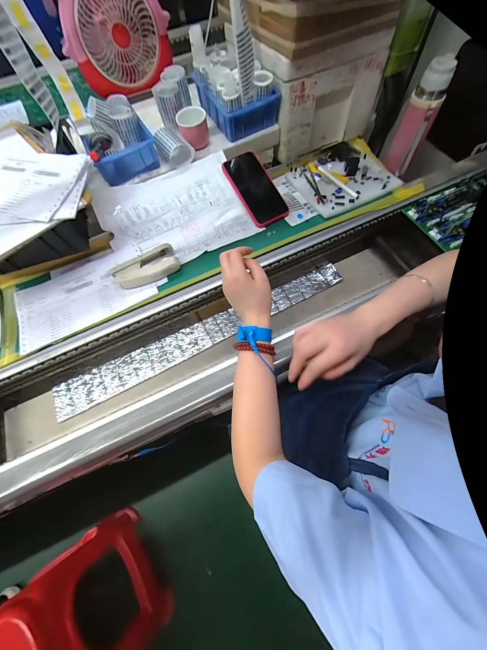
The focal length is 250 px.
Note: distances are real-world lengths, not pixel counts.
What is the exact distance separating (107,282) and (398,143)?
75.5 cm

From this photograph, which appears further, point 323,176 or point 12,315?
point 323,176

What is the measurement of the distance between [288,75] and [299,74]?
0.069 feet

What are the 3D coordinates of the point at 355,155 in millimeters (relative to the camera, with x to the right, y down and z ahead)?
(253, -384, 564)

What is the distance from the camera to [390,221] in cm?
52.6

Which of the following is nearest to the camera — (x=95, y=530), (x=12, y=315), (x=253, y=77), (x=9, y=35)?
(x=9, y=35)

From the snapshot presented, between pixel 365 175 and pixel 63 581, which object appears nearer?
pixel 365 175

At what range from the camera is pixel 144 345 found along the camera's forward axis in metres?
0.529

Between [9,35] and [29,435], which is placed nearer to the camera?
[9,35]

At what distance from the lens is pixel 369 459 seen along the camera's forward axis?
233mm

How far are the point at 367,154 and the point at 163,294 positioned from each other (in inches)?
21.31

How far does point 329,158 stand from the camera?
0.559 m

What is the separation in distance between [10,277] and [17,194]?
0.167 m

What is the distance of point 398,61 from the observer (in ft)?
1.818

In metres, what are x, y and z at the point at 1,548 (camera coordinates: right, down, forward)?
(-0.833, 0.769, 0.858)

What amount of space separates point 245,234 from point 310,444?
42.4 centimetres

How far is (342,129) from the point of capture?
64.7 centimetres

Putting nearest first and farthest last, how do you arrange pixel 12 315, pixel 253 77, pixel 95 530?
pixel 12 315 → pixel 253 77 → pixel 95 530

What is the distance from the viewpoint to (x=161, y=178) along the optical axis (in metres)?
0.517

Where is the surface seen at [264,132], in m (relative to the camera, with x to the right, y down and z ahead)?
(0.049, -0.445, 0.576)

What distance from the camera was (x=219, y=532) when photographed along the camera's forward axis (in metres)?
0.944

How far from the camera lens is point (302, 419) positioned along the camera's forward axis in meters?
0.497

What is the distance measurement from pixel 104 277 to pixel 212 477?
892 millimetres
